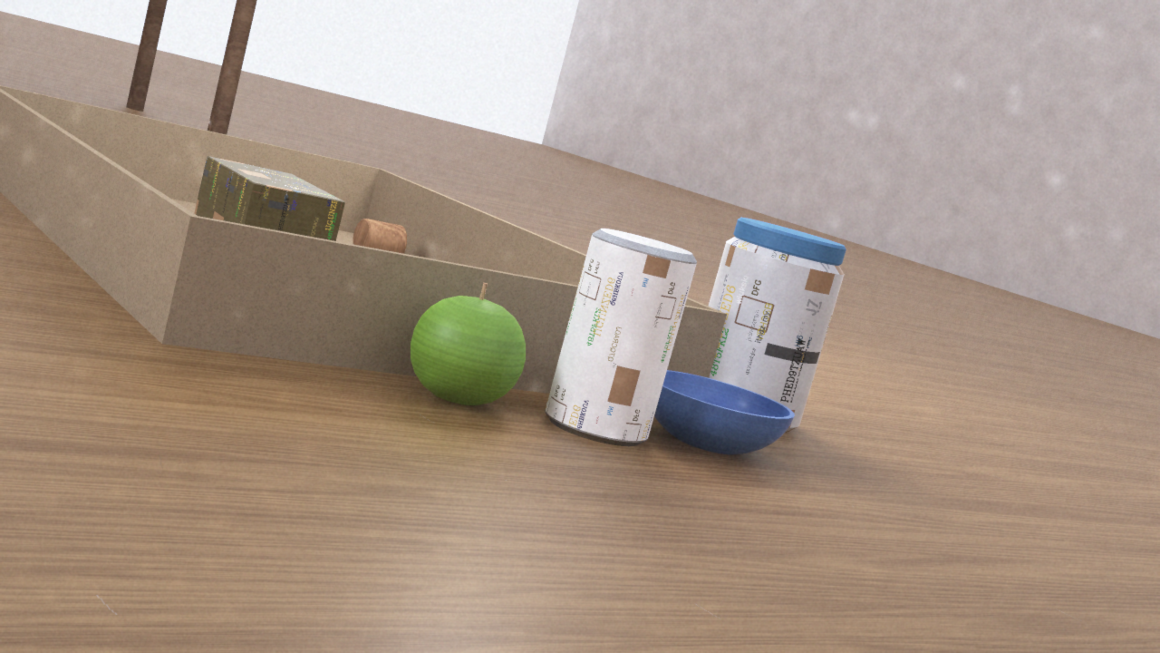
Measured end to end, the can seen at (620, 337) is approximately 4.9 in.
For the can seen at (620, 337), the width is 2.5 in.
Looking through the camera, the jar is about 40.2 in away.
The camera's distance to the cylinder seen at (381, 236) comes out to 53.0 in.
